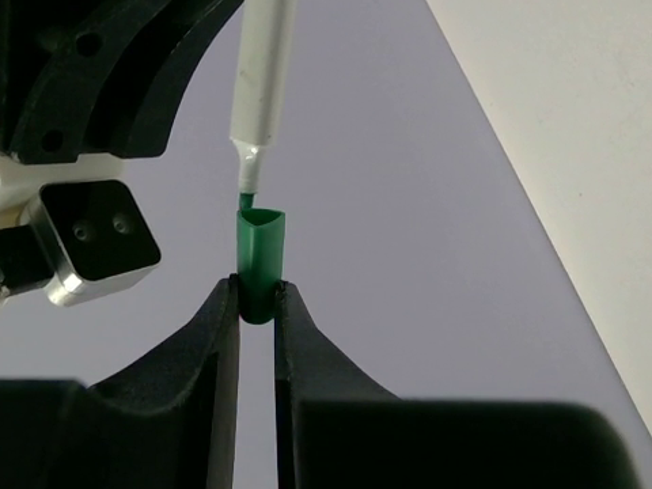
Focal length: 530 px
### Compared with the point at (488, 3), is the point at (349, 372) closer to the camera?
yes

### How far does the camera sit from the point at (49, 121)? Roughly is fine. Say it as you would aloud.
fourteen centimetres

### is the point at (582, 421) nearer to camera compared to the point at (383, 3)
yes

